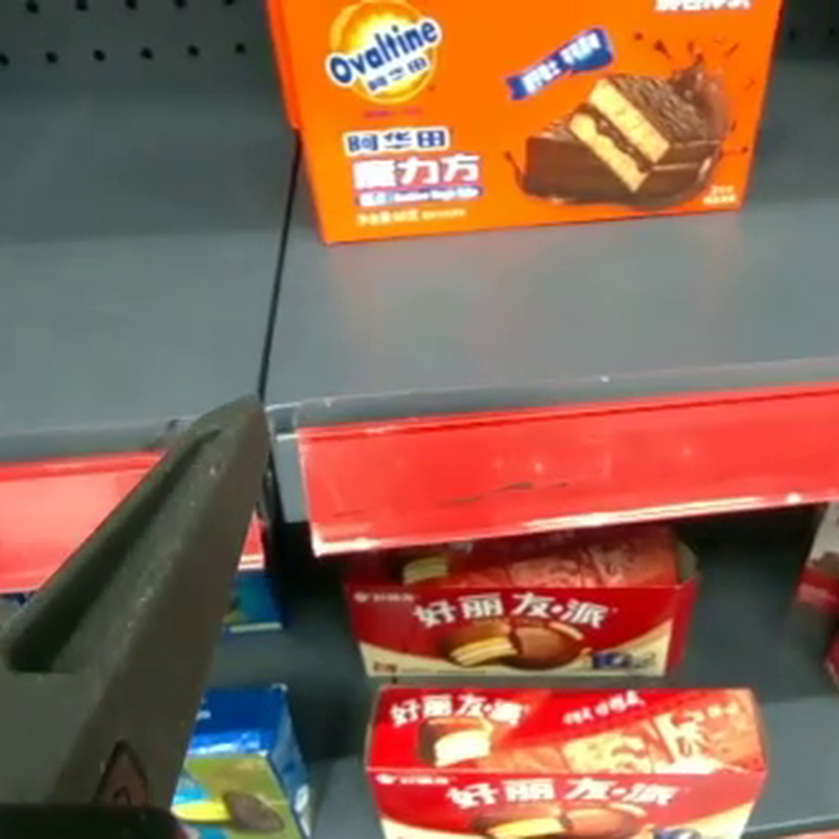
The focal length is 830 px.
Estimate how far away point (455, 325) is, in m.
0.265
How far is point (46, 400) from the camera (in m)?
0.244
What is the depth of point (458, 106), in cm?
27.5
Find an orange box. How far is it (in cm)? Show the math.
Pixel: (531, 106)
Edge pixels: (292, 120), (759, 120)
Size in the image = 759 - 292 = 467 px
True size ≈ 16.2 cm
Depth = focal length * true size / size in the image = 830 * 16.2 / 467 = 28.8 cm
